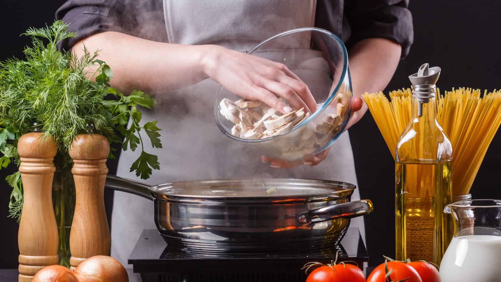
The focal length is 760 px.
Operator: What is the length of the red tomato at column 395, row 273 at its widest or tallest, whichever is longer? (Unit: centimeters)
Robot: Around 7 cm
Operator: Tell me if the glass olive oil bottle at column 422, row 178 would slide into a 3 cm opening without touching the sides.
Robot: No
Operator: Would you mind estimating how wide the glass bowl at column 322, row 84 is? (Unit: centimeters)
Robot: Around 21 cm
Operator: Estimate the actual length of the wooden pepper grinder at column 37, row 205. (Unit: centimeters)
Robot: Around 22 cm
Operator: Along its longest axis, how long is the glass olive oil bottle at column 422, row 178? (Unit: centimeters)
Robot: Around 27 cm
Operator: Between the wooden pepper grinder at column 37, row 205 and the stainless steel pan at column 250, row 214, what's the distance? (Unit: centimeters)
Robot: Around 31 cm
